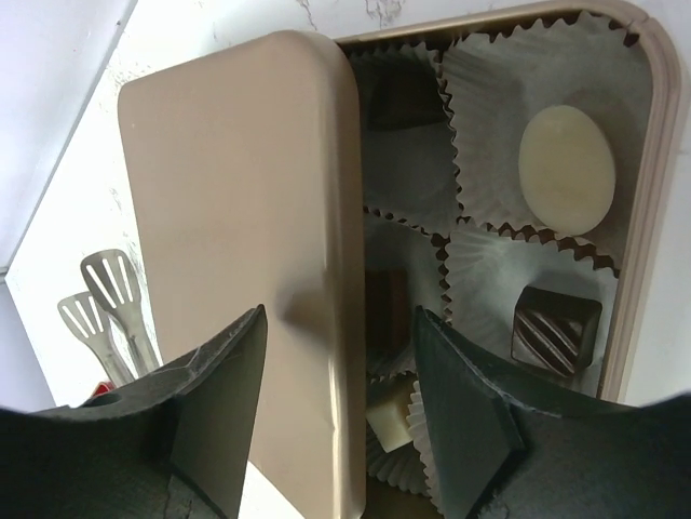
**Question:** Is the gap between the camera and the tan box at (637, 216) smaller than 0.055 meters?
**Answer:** no

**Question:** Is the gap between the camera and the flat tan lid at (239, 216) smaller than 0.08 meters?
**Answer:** no

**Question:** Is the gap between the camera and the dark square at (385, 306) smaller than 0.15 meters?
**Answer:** no

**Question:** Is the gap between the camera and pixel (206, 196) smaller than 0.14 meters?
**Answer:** no

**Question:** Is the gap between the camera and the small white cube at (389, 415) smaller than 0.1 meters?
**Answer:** no

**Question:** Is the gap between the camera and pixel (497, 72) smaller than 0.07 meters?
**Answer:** no

